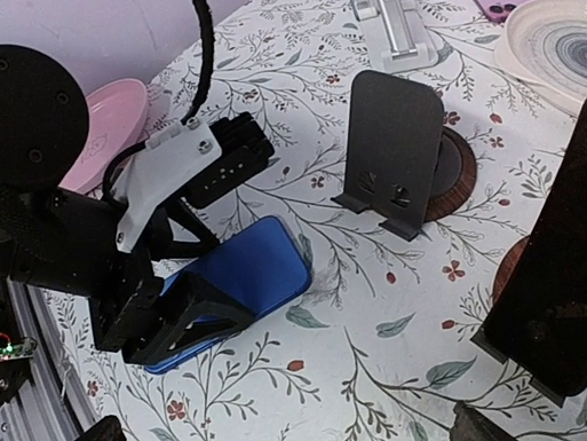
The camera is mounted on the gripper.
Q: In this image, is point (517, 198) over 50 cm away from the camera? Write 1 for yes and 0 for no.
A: 0
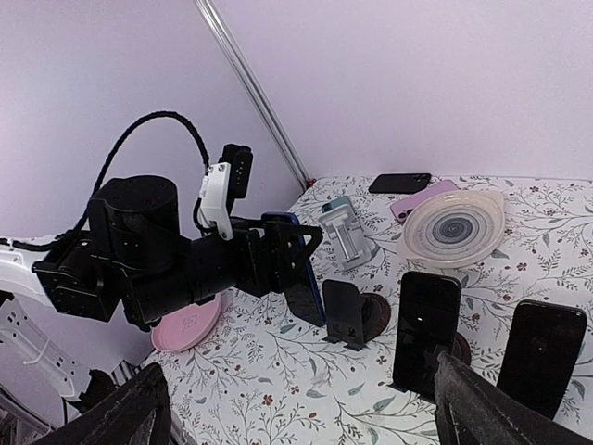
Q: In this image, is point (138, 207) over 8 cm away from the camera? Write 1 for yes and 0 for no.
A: 1
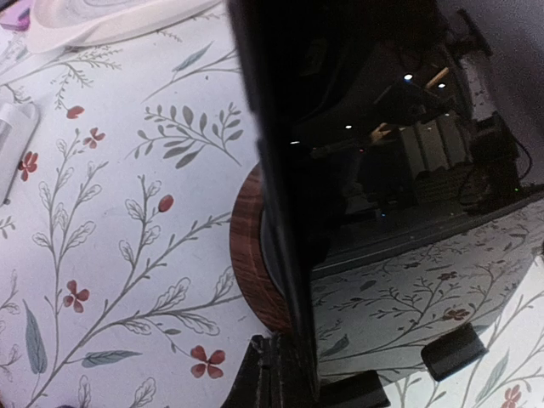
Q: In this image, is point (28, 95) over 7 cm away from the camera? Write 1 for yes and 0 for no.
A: 1
